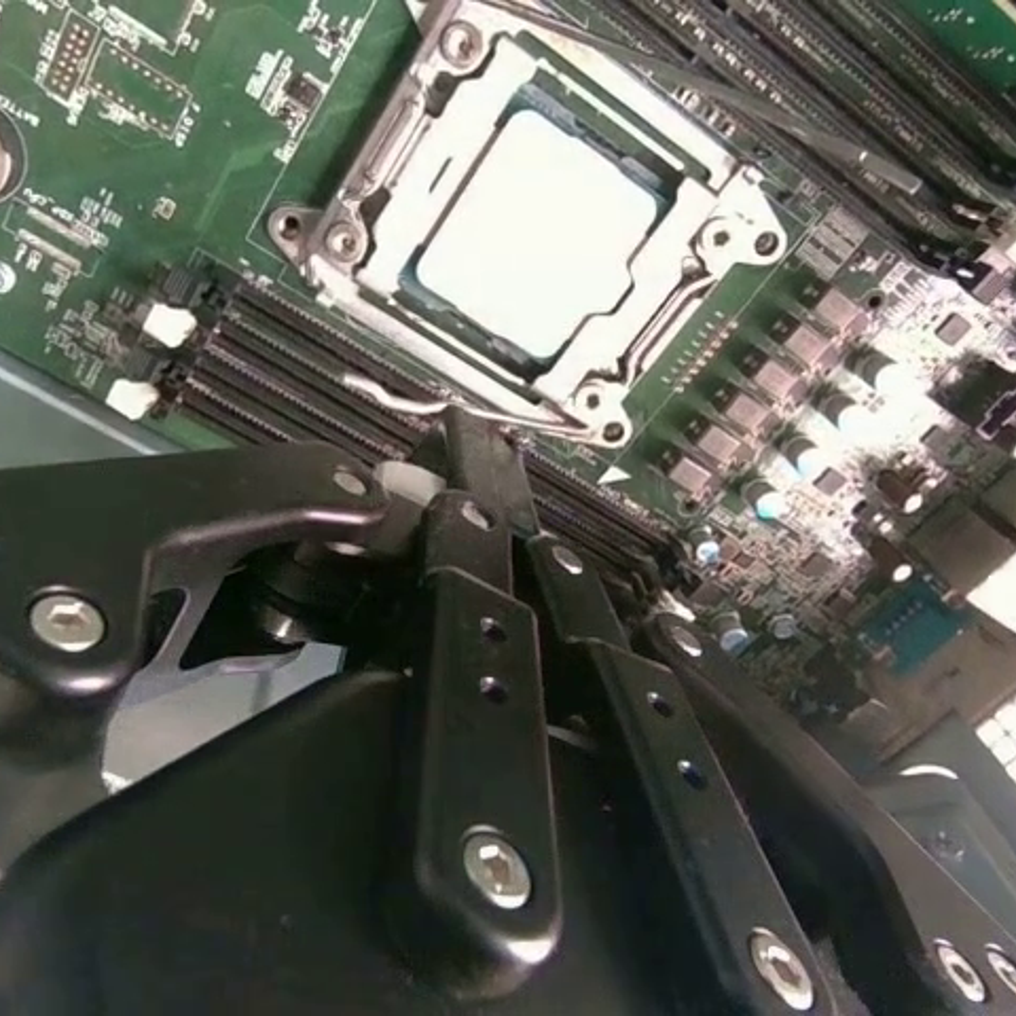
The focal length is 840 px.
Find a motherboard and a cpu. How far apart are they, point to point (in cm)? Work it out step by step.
Motherboard: pixel (140, 191), depth: about 18.8 cm
Cpu: pixel (551, 223), depth: about 18.4 cm
Offset in the image plane: about 9.2 cm
Depth offset = 18.8 - 18.4 = 0.4 cm
Total distance = sqrt(offset in the image plane^2 + depth offset^2) = sqrt(9.2^2 + 0.4^2) = 9.2 cm
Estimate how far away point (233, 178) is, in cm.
18.7
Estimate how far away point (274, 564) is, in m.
0.107
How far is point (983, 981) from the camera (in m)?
0.078
